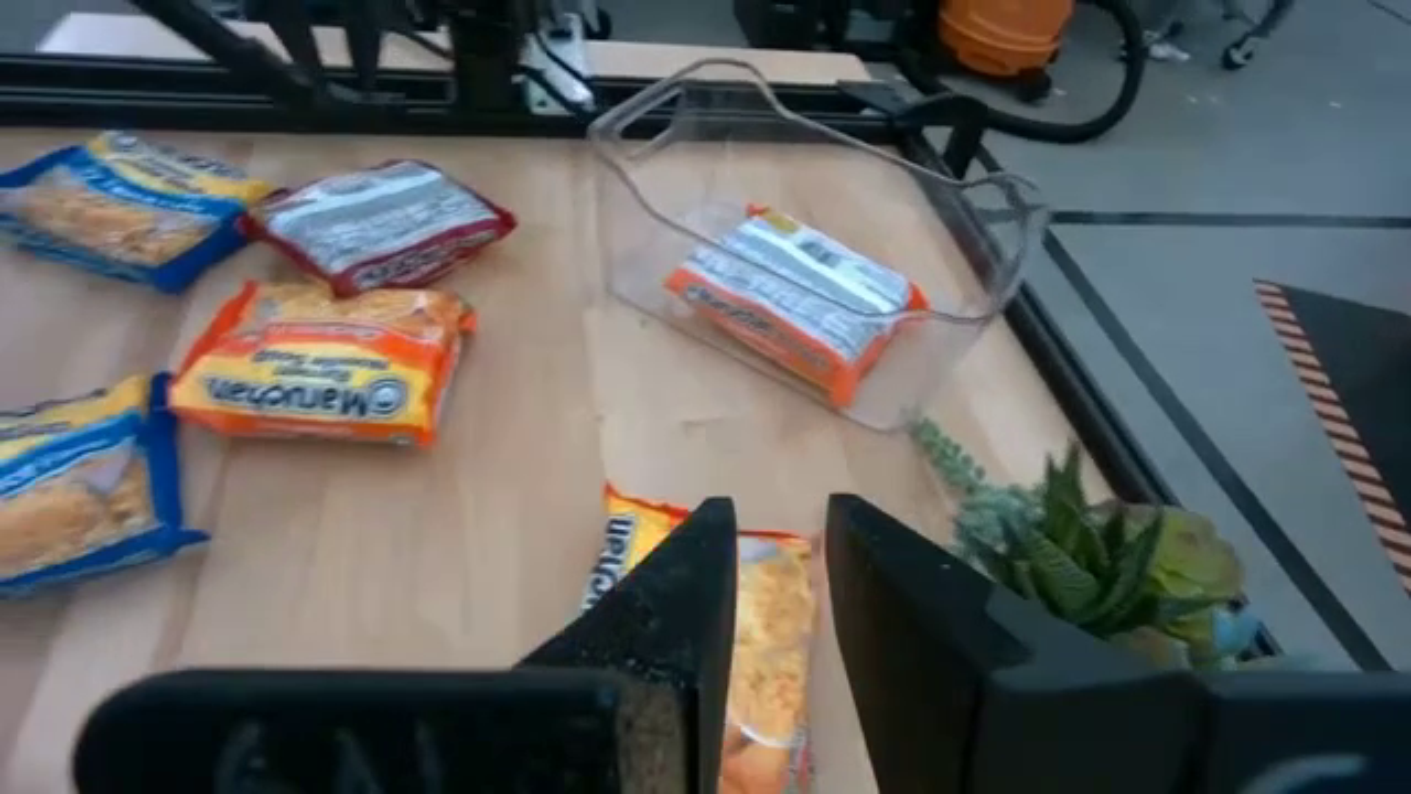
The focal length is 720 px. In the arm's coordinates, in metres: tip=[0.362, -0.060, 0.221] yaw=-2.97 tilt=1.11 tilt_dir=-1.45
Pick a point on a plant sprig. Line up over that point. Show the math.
Plant sprig: pixel (1103, 550)
Where the gripper would land: below the image
Error right in the image ≈ 0.155 m
Error up in the image ≈ 0.082 m
Image right, in the arm's axes = (cos(yaw), sin(yaw)) = (cos(-2.97), sin(-2.97)) = (-0.985, -0.171)
Image up, in the arm's axes = (-sin(yaw), cos(yaw)) = (0.171, -0.985)
Move = error right · image right + error up · image up = 0.155 · (-0.985, -0.171) + 0.082 · (0.171, -0.985) = (-0.139, -0.107) m
New position = tip + move = (0.362, -0.060) + (-0.139, -0.107) = (0.223, -0.167) m
Length of the move = √((-0.139)² + (-0.107)²) = 0.175 m
Lined up already (within 0.02 m)? 0.175 ≥ 0.02, so no
